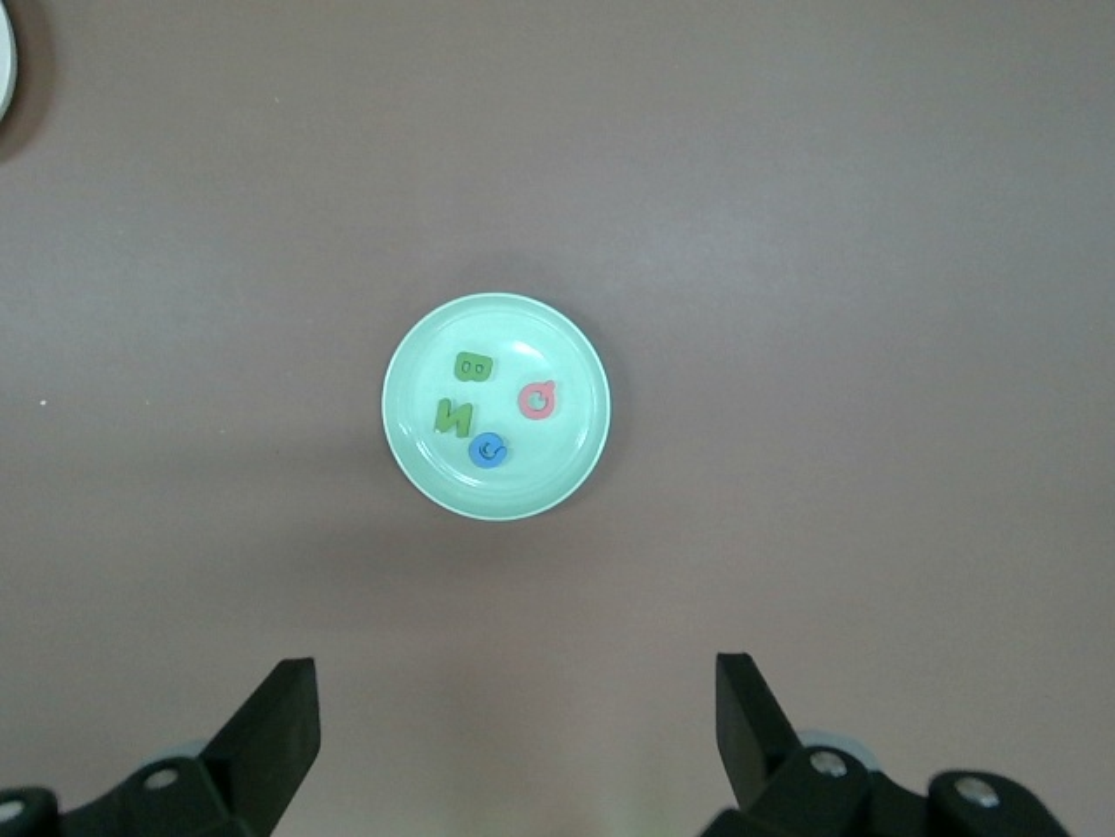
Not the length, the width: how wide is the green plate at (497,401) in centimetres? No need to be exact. 20 cm.
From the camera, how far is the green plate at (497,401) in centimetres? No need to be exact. 60 cm.
